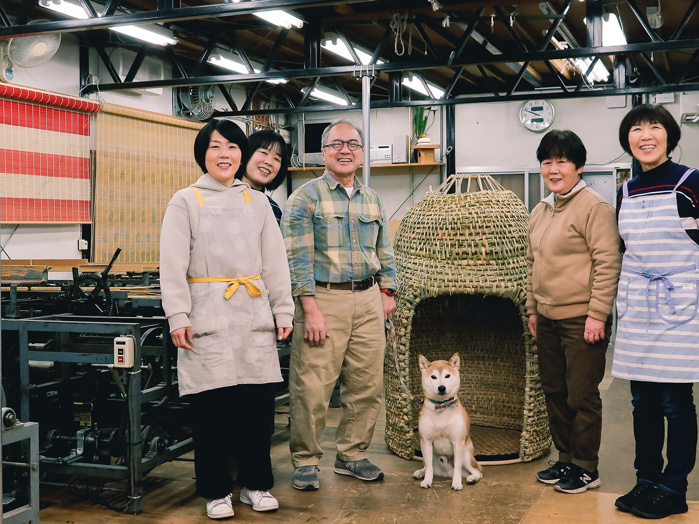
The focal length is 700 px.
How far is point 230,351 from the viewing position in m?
2.95

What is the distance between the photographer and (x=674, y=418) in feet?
9.60

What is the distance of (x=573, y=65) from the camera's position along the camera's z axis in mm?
9187

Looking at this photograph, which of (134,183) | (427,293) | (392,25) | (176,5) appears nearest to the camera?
(427,293)

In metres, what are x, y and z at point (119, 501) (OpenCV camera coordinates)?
(-1.06, 1.10, 3.25)

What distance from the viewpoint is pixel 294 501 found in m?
3.24

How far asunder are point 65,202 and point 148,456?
16.4 ft

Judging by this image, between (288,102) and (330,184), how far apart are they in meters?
8.09

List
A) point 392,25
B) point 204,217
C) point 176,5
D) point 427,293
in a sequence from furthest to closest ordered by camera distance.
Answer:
point 392,25, point 176,5, point 427,293, point 204,217

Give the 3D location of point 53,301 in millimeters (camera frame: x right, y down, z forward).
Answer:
(-1702, 228, 4060)

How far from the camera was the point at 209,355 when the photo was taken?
2.91 metres

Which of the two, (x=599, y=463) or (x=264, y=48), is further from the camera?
(x=264, y=48)

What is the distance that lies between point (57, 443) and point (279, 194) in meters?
8.41

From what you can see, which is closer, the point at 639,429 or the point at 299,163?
the point at 639,429

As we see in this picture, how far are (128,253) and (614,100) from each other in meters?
6.55

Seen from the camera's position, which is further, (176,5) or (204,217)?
(176,5)

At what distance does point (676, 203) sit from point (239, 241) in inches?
71.7

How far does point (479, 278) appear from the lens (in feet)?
12.4

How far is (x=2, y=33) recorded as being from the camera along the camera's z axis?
5970 millimetres

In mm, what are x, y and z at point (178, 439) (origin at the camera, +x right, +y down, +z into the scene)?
(-984, 1027, 4068)

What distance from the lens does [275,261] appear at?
3.16 meters

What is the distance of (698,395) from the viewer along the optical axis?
18.4ft

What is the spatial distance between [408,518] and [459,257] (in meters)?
1.45
